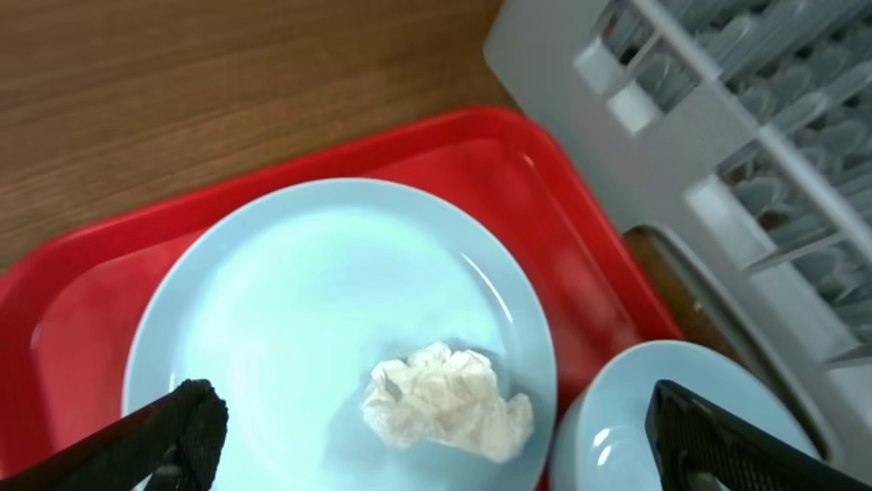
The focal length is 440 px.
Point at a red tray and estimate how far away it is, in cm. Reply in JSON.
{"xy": [477, 156], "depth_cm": 27.1}
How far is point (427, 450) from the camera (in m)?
0.204
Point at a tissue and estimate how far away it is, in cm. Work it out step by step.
Location: (433, 401)
Edges: (368, 387), (532, 412)
Apparent size = √((532 - 368)² + (412 - 387)²) = 166 px
Actual size ≈ 7.8 cm
Depth = focal length × actual size / apparent size = 440 × 7.8 / 166 = 20.7 cm
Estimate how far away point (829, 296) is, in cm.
19.8
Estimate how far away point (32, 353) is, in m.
0.187
